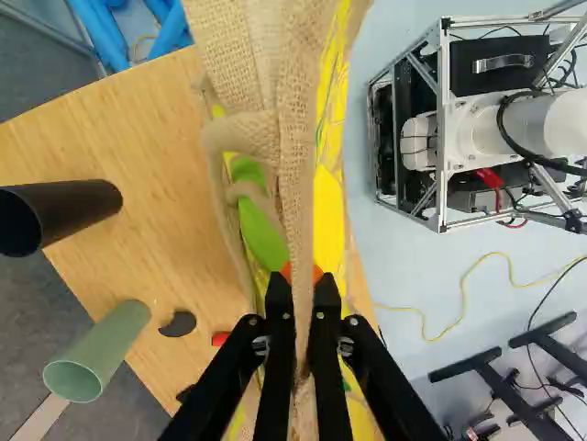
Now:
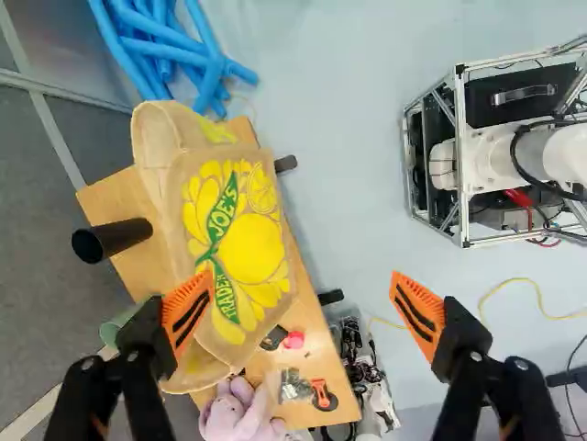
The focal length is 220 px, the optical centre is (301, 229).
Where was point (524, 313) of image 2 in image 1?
[496, 285]
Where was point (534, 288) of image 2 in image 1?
[506, 262]
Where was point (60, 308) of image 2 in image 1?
out of view
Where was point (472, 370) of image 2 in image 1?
on the gripper
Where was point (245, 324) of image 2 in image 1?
hidden
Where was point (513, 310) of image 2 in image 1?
[488, 282]
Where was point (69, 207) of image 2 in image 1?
out of view
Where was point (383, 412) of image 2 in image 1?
hidden
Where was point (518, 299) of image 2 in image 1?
[493, 273]
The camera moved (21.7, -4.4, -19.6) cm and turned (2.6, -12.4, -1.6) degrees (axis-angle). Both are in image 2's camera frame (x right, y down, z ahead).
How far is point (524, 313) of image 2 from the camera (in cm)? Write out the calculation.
Same point in image 1: (496, 285)
Lens distortion: small
Without the rotation = (496, 285) rotated by (-2.6, 12.4, 1.6) degrees = (605, 321)
Parallax in x = 605 - 524 = 81 px
Pixels from centre = 605 - 301 = 304 px
Depth = (focal length * move right - pixels from centre * move ahead) / parallax = (220 * 21.7 - 304 * (-19.6)) / 81 = (4774 - (-5958.4)) / 81 = 10732.4 / 81 = 132.5 cm
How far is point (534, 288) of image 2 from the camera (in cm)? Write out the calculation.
Same point in image 1: (506, 262)
Lens distortion: too large to triangulate
Estimated depth ~ 129.7 cm
